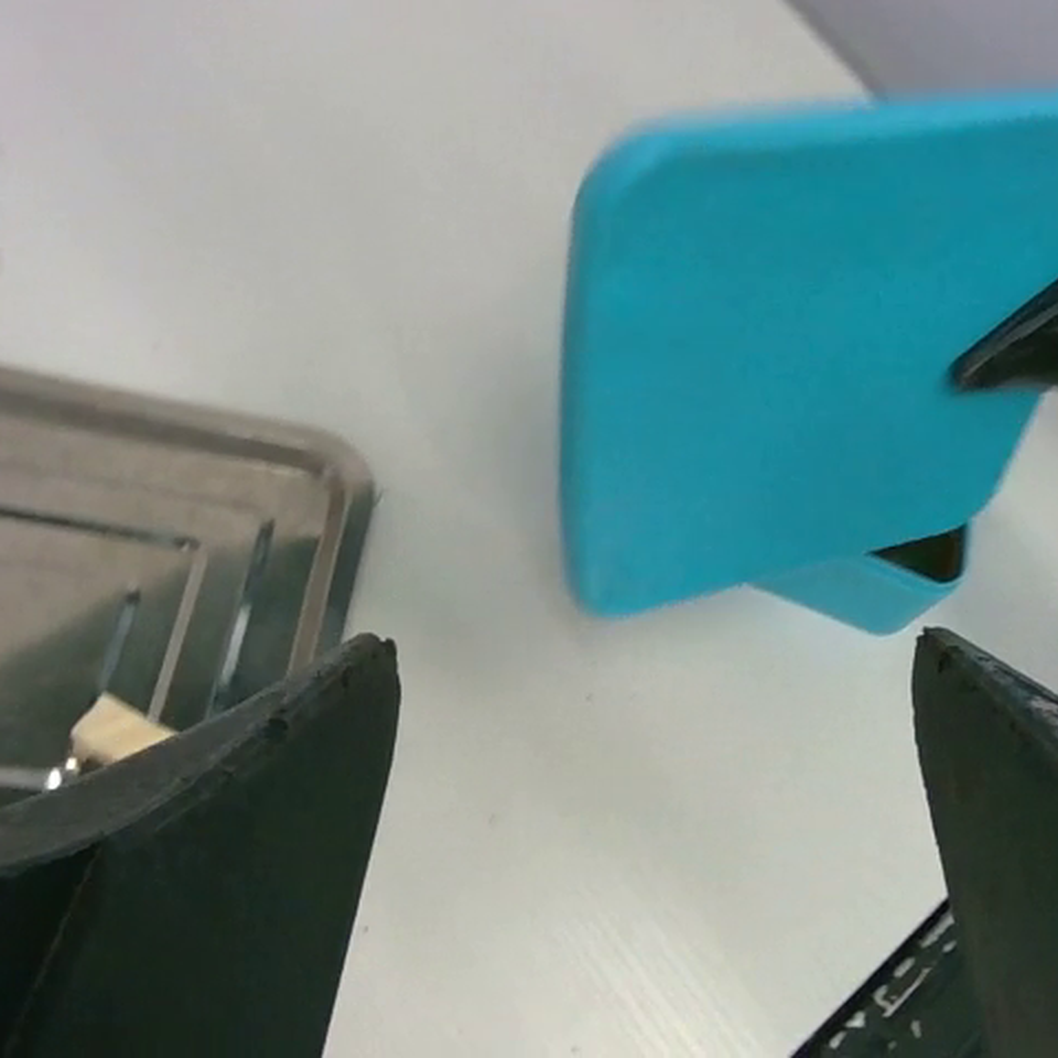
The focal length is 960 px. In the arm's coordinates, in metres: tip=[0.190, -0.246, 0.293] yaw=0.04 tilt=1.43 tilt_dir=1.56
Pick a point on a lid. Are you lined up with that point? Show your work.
Lid: pixel (810, 243)
Spot straight below the gripper: (447, 923)
Error right in the image: about 0.056 m
Error up in the image: about 0.141 m
Image right, in the arm's axes = (cos(yaw), sin(yaw)) = (cos(0.04), sin(0.04)) = (0.999, 0.040)
Image up, in the arm's axes = (-sin(yaw), cos(yaw)) = (-0.040, 0.999)
Move = error right * image right + error up * image up = 0.056 * (0.999, 0.040) + 0.141 * (-0.040, 0.999) = (0.050, 0.143) m
New position = tip + move = (0.190, -0.246) + (0.050, 0.143) = (0.240, -0.103) m
Distance to move = sqrt(0.050^2 + 0.143^2) = 0.151 m
Lined up (within 0.02 m)? 0.151 >= 0.02, so no
